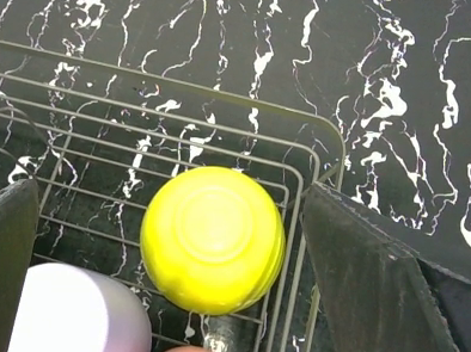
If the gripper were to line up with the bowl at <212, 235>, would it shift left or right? right
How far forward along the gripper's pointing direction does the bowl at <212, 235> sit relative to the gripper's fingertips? 2.6 inches
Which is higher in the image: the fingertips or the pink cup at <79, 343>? the fingertips
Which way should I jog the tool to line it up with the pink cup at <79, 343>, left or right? left
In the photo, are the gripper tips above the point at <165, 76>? no
